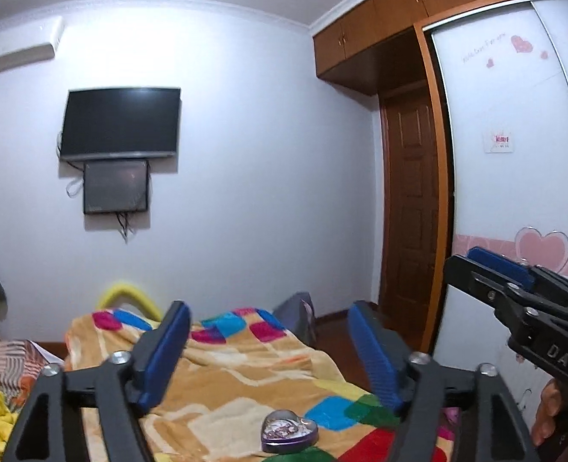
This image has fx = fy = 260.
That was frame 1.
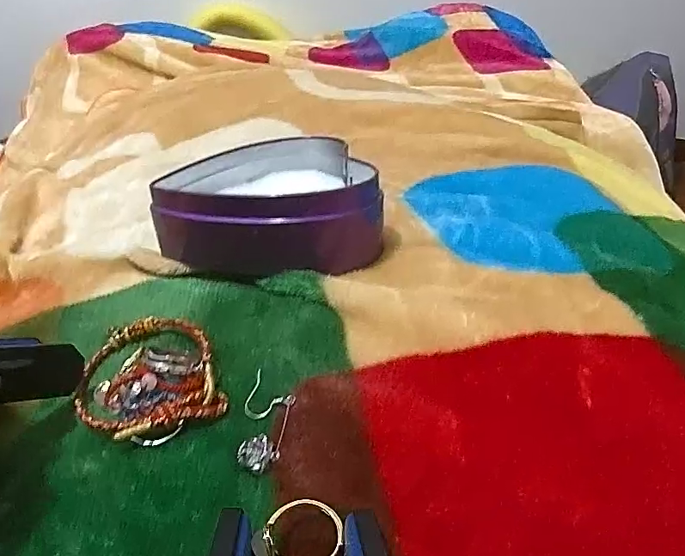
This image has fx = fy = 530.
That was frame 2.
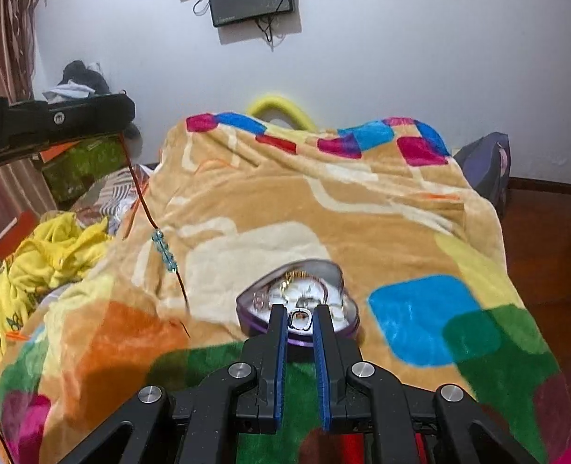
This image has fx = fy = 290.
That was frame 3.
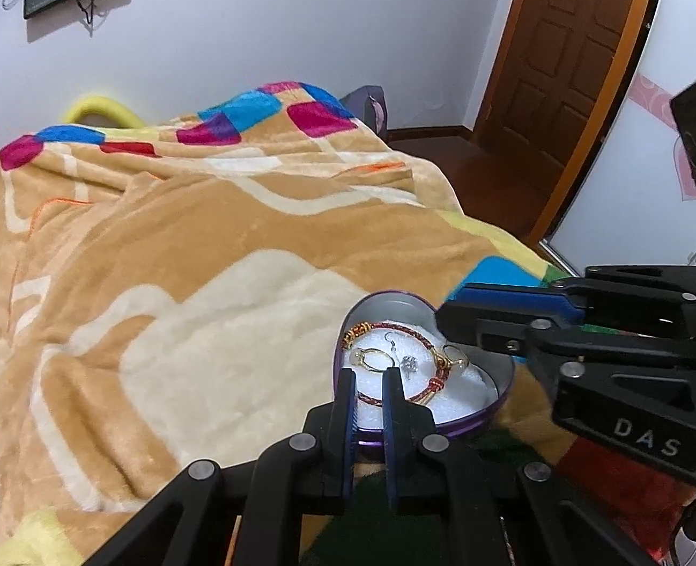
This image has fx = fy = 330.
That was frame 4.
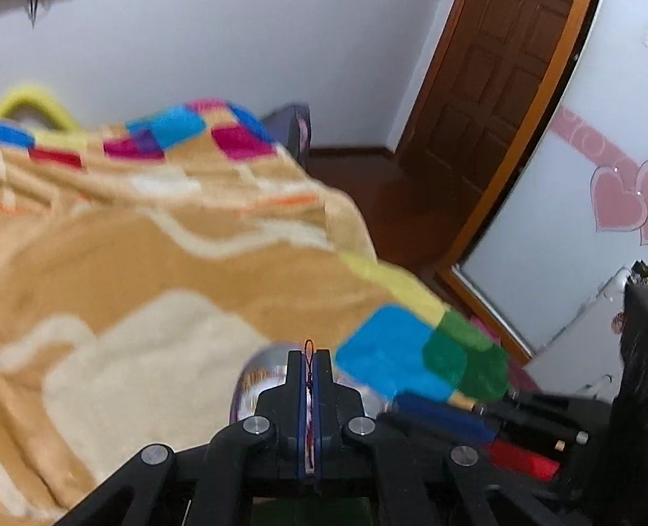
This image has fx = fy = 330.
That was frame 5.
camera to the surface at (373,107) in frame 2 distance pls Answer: approximately 14.4in
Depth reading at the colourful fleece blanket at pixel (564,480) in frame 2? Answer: approximately 4.7in
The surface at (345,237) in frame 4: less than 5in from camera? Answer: no
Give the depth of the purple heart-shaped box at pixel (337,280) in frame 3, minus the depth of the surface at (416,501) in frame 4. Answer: 7.5in
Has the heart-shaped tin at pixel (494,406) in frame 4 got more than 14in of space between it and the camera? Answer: no
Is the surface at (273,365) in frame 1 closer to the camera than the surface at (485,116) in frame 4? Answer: yes
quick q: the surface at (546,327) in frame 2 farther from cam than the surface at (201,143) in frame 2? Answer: no
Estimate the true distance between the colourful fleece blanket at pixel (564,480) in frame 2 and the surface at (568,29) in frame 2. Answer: approximately 60.7in
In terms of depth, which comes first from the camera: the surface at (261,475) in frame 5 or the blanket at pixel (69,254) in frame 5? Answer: the surface at (261,475) in frame 5
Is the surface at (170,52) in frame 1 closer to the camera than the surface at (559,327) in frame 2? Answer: no
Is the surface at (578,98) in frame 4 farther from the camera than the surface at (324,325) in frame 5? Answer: yes
